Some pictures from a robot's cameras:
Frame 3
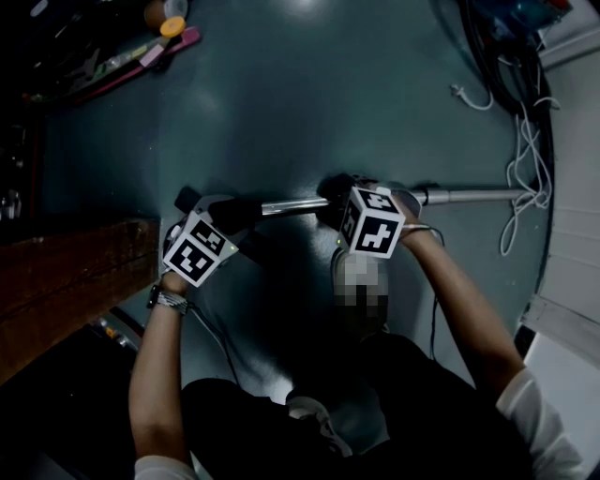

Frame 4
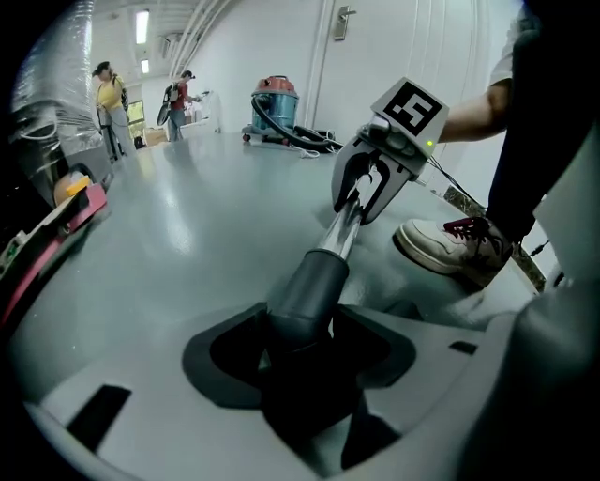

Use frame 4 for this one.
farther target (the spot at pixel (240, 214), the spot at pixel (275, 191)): spot at pixel (275, 191)
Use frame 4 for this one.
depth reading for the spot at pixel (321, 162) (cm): 59
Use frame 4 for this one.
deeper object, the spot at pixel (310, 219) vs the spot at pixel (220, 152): spot at pixel (220, 152)
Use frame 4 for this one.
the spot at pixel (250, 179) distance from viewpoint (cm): 35
